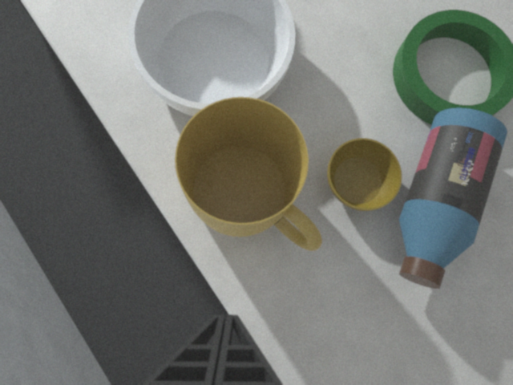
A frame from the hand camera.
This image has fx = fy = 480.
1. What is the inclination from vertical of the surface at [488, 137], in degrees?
76°.
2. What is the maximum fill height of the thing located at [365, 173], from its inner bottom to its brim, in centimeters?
2.1 centimetres.
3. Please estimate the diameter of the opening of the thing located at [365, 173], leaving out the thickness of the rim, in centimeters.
5.5 centimetres.
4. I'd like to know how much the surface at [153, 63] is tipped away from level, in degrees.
59°.
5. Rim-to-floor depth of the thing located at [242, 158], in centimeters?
8.4 centimetres.
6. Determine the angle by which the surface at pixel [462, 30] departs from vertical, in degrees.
0°.
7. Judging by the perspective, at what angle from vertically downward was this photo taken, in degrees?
14°.
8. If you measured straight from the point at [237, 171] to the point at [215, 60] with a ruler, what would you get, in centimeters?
9.9 centimetres.
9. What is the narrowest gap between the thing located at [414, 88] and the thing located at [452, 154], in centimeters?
0.4 centimetres.
